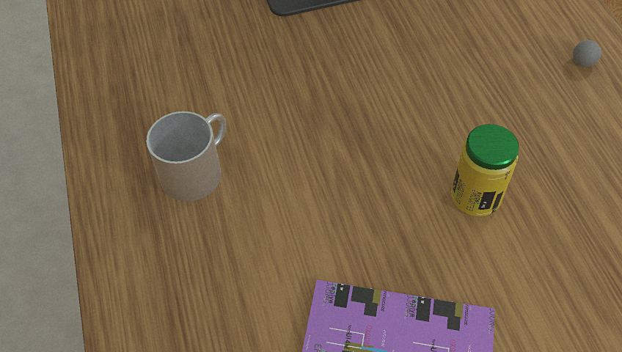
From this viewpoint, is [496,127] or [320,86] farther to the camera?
[320,86]

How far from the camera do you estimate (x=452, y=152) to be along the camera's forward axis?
3.385 feet

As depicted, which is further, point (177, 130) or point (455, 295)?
point (177, 130)

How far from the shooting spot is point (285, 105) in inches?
42.94

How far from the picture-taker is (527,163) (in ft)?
3.338

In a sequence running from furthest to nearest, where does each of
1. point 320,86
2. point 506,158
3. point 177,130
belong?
point 320,86, point 177,130, point 506,158

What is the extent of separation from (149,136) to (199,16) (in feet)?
1.161

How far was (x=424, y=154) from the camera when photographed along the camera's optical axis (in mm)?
1031

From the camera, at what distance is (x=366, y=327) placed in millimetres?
864

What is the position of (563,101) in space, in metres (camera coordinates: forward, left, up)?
(1.085, -0.399, 0.117)

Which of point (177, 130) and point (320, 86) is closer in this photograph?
point (177, 130)

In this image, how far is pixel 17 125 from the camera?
198.6cm

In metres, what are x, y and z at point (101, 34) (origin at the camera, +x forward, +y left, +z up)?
(1.192, 0.363, 0.246)

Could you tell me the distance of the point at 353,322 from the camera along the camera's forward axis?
0.868m

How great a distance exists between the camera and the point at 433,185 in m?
0.999

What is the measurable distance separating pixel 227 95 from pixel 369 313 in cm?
43.5

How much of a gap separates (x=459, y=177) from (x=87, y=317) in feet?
1.719

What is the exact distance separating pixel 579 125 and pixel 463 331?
40.5 centimetres

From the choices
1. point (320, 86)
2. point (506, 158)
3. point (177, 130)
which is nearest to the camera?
point (506, 158)

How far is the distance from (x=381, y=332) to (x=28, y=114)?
151.4cm

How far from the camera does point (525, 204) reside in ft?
3.205

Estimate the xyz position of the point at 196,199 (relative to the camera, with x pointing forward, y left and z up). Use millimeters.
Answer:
(992, 166, -34)

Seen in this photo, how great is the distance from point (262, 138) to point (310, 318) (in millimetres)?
308
